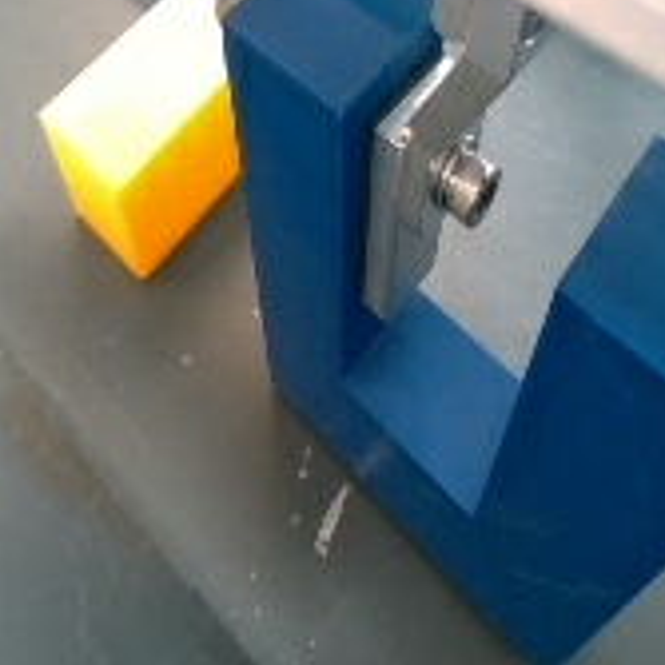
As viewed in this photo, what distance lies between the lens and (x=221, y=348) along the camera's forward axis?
0.666ft

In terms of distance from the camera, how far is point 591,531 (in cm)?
11.7

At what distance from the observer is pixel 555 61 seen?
0.259 meters

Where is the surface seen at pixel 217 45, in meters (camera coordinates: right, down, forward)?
(-0.038, -0.071, 0.204)

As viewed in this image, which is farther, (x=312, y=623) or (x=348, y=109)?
(x=312, y=623)

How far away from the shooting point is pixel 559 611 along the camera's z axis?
141 millimetres

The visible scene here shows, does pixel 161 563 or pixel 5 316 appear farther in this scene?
pixel 5 316

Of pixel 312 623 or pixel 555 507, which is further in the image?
pixel 312 623

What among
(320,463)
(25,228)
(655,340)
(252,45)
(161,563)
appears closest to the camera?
(655,340)

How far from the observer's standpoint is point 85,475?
0.176m

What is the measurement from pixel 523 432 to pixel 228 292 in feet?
0.399

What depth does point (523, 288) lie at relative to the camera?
215 millimetres

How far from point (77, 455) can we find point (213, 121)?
91mm

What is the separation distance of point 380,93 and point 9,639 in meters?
0.112

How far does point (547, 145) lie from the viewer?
0.241m

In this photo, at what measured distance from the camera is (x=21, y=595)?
0.440ft

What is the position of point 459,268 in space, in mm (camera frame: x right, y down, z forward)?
(44, -16, 218)

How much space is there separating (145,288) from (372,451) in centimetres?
9.4

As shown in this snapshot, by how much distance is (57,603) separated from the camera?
5.42 inches

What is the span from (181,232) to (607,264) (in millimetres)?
156

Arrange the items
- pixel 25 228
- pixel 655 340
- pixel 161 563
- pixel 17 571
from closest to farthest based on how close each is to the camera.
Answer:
pixel 655 340 → pixel 17 571 → pixel 161 563 → pixel 25 228

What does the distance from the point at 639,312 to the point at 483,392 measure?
71 mm

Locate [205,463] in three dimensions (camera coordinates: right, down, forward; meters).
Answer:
(-0.039, 0.030, 0.187)
